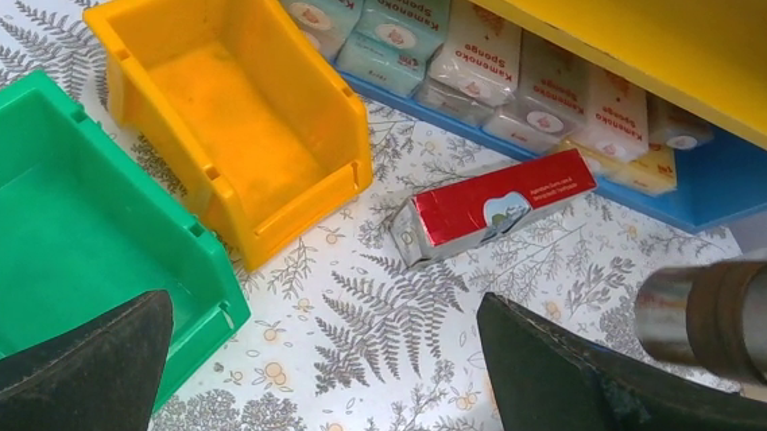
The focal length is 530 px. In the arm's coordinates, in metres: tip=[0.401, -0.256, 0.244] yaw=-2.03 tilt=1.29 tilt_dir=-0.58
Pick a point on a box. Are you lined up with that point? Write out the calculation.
Box: pixel (441, 222)
Where the gripper would land if lowered vertically: (200, 390)
Offset right in the picture: about 0.155 m
Offset up in the picture: about 0.121 m
Picture right, in the arm's axes = (cos(yaw), sin(yaw)) = (cos(-2.03), sin(-2.03)) = (-0.443, -0.896)
Picture up, in the arm's axes = (-sin(yaw), cos(yaw)) = (0.896, -0.443)
Move = offset right * picture right + offset up * picture up = 0.155 * (-0.443, -0.896) + 0.121 * (0.896, -0.443) = (0.040, -0.192) m
Goal = tip + move = (0.401, -0.256) + (0.040, -0.192) = (0.441, -0.448) m
Distance to move = sqrt(0.040^2 + (-0.192)^2) = 0.196 m
Lined up (within 0.02 m)? 0.196 >= 0.02, so no
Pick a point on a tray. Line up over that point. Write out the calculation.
Tray: pixel (255, 123)
Where the gripper would land if lowered vertically: (200, 390)
Offset right in the picture: about 0.020 m
Offset up in the picture: about 0.201 m
Picture right, in the arm's axes = (cos(yaw), sin(yaw)) = (cos(-2.03), sin(-2.03)) = (-0.443, -0.896)
Picture up, in the arm's axes = (-sin(yaw), cos(yaw)) = (0.896, -0.443)
Move = offset right * picture right + offset up * picture up = 0.020 * (-0.443, -0.896) + 0.201 * (0.896, -0.443) = (0.171, -0.107) m
Goal = tip + move = (0.401, -0.256) + (0.171, -0.107) = (0.572, -0.363) m
Distance to move = sqrt(0.171^2 + (-0.107)^2) = 0.202 m
Lined up before moving (within 0.02 m)? 0.202 >= 0.02, so no
